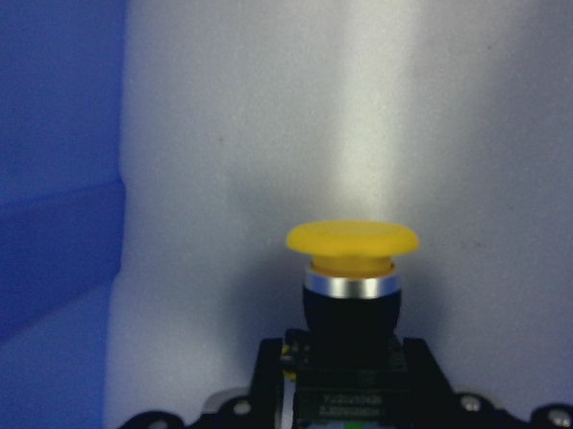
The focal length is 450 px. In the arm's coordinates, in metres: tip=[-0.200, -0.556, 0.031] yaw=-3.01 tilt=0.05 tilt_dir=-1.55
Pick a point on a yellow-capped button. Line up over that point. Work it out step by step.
Yellow-capped button: at (351, 262)
Where the gripper would land: (342, 366)
Error right in the image ≈ 0.003 m
Error up in the image ≈ 0.042 m
Image right, in the arm's axes = (cos(yaw), sin(yaw)) = (cos(-3.01), sin(-3.01)) = (-0.991, -0.131)
Image up, in the arm's axes = (-sin(yaw), cos(yaw)) = (0.131, -0.991)
Move = error right × image right + error up × image up = 0.003 × (-0.991, -0.131) + 0.042 × (0.131, -0.991) = (0.003, -0.042) m
Target = tip + move = (-0.200, -0.556) + (0.003, -0.042) = (-0.197, -0.598) m
Length of the move = √(0.003² + (-0.042)²) = 0.042 m
Already lined up (within 0.02 m)? 0.042 ≥ 0.02, so no
